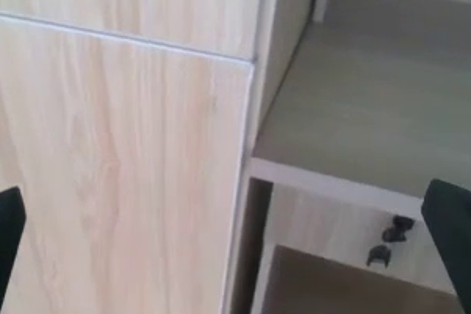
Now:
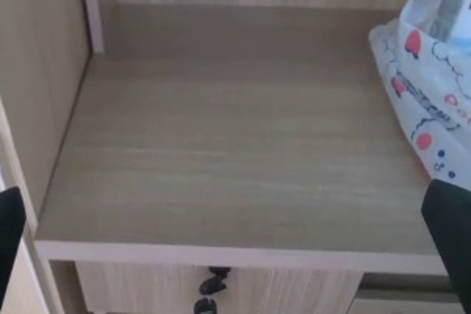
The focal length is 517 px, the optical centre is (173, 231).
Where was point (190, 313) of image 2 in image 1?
[361, 259]
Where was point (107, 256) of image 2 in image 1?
[305, 185]
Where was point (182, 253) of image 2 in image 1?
[377, 196]
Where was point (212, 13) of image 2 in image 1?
[429, 4]
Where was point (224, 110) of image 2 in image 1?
[432, 88]
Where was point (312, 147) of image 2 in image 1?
out of view
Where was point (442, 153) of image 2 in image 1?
out of view
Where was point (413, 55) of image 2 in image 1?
out of view
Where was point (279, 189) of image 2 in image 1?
out of view
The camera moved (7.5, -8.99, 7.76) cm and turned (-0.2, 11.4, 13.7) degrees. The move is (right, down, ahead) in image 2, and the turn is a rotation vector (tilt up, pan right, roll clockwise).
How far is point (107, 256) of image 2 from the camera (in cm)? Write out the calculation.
Match in image 1: (305, 185)
Lens distortion: small
Without the rotation = (305, 185) rotated by (0.2, -11.4, -13.7) degrees = (186, 167)
Shift in y = 167 − 256 = -89 px
Pixels from centre = 167 − 231 = -64 px
Depth = (focal length × move down − pixels from centre × move ahead) ÷ shift = (517 × (-8.99) − (-64) × 7.76) ÷ (-89) = (-4647.83 − (-496.64)) ÷ (-89) = -4151.19 ÷ (-89) = 46.6 cm
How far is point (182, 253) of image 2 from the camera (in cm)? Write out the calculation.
Match in image 1: (377, 196)
Lens distortion: small
Without the rotation = (377, 196) rotated by (0.2, -11.4, -13.7) degrees = (253, 163)
Shift in y = 163 − 253 = -90 px
Pixels from centre = 163 − 231 = -68 px
Depth = (focal length × move down − pixels from centre × move ahead) ÷ shift = (517 × (-8.99) − (-68) × 7.76) ÷ (-90) = (-4647.83 − (-527.68)) ÷ (-90) = -4120.15 ÷ (-90) = 45.8 cm
